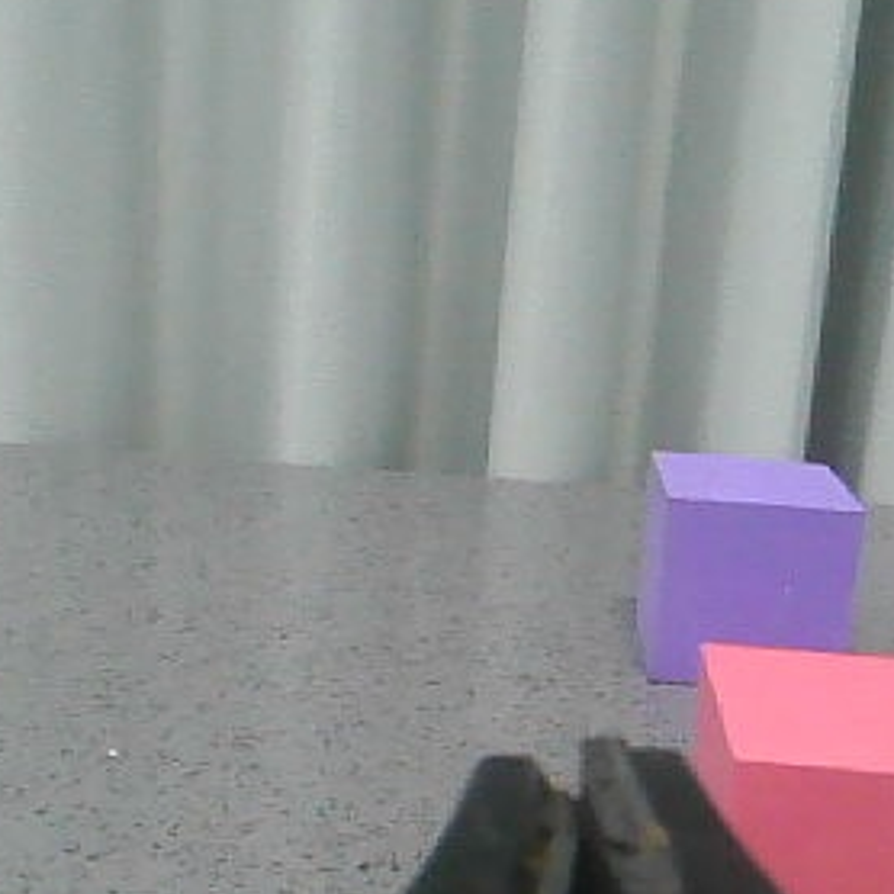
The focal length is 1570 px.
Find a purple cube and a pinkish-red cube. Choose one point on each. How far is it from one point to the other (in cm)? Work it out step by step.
Purple cube: at (747, 567), depth ≈ 47.8 cm
Pinkish-red cube: at (889, 834), depth ≈ 29.1 cm
Offset across the image ≈ 4.1 cm
Depth offset = 47.8 - 29.1 = 18.7 cm
Distance = sqrt(offset across the image^2 + depth offset^2) = sqrt(4.1^2 + 18.7^2) = 19.1 cm
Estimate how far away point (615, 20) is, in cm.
67.8
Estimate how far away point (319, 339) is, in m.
0.705
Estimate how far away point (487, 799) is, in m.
0.112
